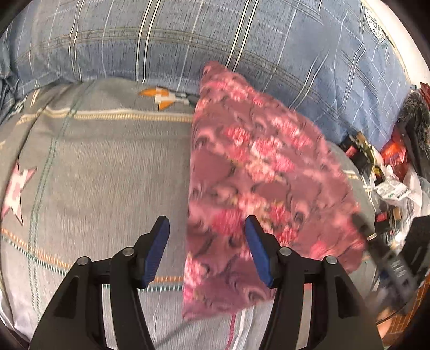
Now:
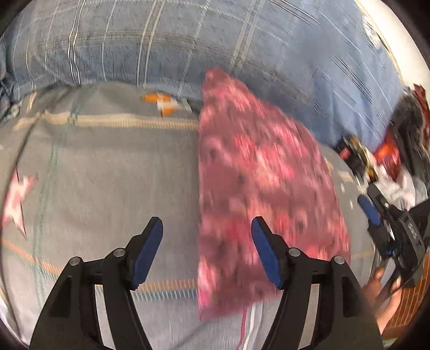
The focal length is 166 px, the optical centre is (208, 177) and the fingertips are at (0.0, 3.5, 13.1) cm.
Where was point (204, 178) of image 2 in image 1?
[194, 169]
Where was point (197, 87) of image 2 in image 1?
[195, 82]
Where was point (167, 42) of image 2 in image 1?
[164, 37]
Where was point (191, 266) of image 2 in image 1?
[177, 260]
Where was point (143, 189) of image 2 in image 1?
[134, 179]
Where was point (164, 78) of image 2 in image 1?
[163, 73]
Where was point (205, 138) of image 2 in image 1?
[197, 129]
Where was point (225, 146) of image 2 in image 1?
[218, 137]
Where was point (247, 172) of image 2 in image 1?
[240, 164]
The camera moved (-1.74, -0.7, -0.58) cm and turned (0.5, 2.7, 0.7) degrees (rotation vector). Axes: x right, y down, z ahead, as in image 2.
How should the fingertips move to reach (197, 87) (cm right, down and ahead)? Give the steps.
Match in image 1: (195, 82)
Lens distortion: noticeable, but triangulation still works here
With the camera's turn undone = (195, 82) rotated by (-0.5, -2.7, -0.7) degrees = (186, 84)
Disparity in x = 186 − 197 = -11 px
Pixels from centre = 186 − 208 = -22 px
Depth = (focal length × move right − pixels from centre × move ahead) ÷ disparity = (166 × (-1.74) − (-22) × (-0.58)) ÷ (-11) = (-288.84 − 12.76) ÷ (-11) = -301.6 ÷ (-11) = 27.4 cm
Right of the camera ≈ -2.0 cm
Down from the camera ≈ -16.4 cm
Offset = (right, down, depth) − fingertips = (-2.0, -16.4, 27.4) − (0.0, 3.5, 13.1) = (-2.0, -19.9, 14.3) cm
Between the fingers? no
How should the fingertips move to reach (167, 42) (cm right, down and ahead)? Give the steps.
Match in image 1: (164, 37)
Lens distortion: too large to triangulate
Estimated depth ≈ 19.5 cm
Right of the camera ≈ -6.6 cm
Down from the camera ≈ -21.7 cm
Offset = (right, down, depth) − fingertips = (-6.6, -21.7, 19.5) − (0.0, 3.5, 13.1) = (-6.6, -25.2, 6.4) cm
Between the fingers? no
